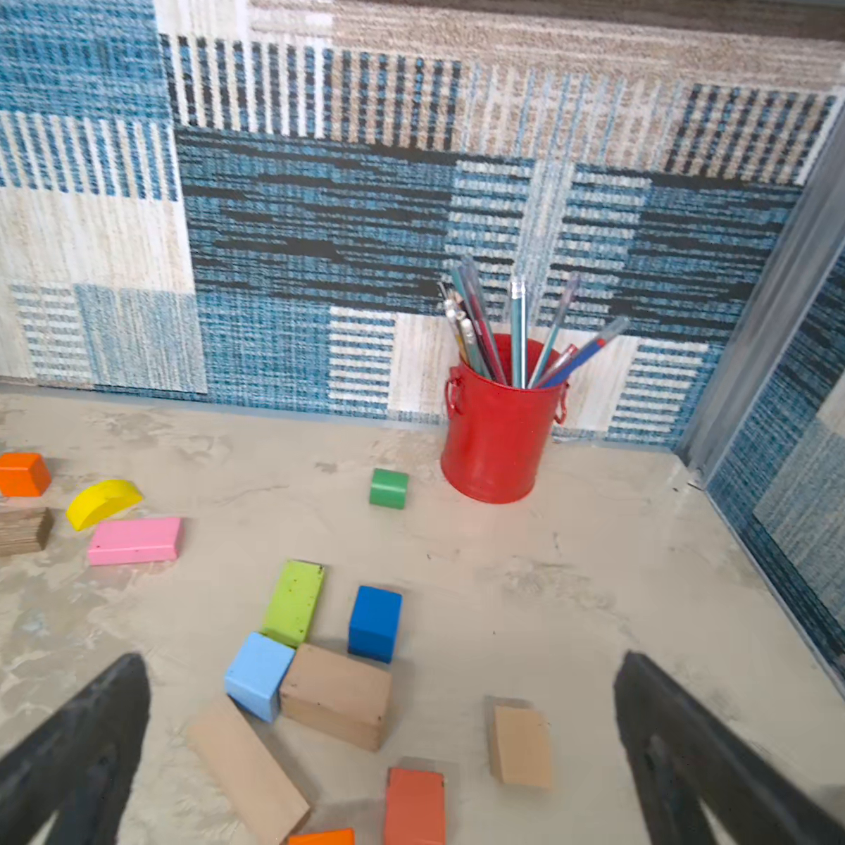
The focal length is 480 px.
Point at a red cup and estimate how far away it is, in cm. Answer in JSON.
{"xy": [501, 417], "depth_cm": 38.7}
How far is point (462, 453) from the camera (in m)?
0.425
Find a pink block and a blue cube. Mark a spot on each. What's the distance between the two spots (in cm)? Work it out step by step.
Pink block: pixel (126, 541), depth ≈ 35.0 cm
Blue cube: pixel (258, 670), depth ≈ 26.9 cm
Gap in the image plane ≈ 12.8 cm
Depth gap = 35.0 - 26.9 = 8.1 cm
Straight-line distance = √(gap in the image plane² + depth gap²) = √(12.8² + 8.1²) = 15.1 cm
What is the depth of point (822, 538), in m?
0.400
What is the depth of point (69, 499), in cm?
39.9
